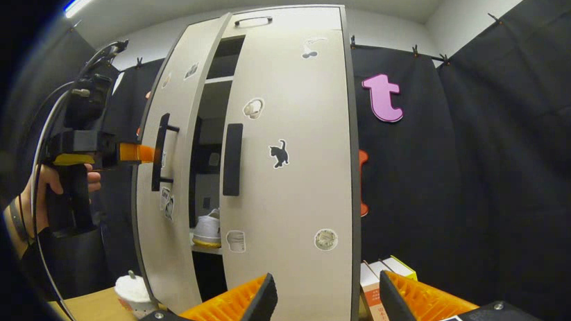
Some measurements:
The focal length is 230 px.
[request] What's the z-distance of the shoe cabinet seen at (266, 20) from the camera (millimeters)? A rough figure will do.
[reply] Roughly 562 mm
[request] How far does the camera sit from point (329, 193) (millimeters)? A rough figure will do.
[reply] Roughly 431 mm
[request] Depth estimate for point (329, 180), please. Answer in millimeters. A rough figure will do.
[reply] Roughly 436 mm
